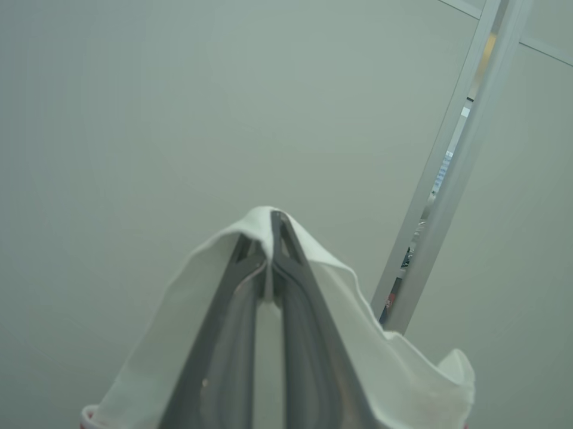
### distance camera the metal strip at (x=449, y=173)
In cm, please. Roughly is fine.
The metal strip at (x=449, y=173) sits 58 cm from the camera.

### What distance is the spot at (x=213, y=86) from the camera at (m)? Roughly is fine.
The spot at (x=213, y=86) sits 0.50 m from the camera.

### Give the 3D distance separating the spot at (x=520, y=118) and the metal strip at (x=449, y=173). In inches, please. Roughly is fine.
A string stretched from the spot at (x=520, y=118) to the metal strip at (x=449, y=173) would measure 7 in.

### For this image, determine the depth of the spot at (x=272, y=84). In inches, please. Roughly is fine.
In this image, the depth of the spot at (x=272, y=84) is roughly 20 in.

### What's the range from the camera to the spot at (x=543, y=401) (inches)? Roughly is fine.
From where the picture was taken, the spot at (x=543, y=401) is about 24 in away.

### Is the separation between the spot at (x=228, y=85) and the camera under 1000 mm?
Yep.

